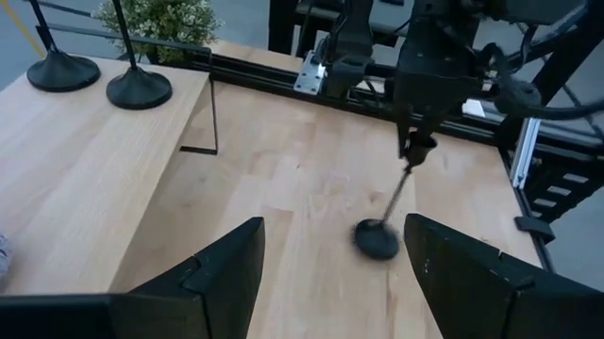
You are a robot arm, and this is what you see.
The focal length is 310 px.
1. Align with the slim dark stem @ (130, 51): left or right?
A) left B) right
A
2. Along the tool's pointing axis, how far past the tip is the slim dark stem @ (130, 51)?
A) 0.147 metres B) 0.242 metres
B
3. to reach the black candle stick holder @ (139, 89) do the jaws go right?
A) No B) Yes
A
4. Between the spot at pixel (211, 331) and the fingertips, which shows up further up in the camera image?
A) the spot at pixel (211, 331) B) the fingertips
B
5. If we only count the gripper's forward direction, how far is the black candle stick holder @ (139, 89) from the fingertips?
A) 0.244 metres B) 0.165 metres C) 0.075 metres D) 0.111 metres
A
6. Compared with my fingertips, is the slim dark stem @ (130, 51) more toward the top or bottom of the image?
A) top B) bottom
A
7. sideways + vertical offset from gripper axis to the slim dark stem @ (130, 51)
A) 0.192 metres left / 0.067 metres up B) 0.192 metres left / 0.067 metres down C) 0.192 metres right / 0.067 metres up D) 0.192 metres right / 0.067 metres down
A
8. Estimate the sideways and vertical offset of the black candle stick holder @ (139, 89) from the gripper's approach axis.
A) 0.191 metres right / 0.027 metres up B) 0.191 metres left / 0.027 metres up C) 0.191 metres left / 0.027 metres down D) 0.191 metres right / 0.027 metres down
B
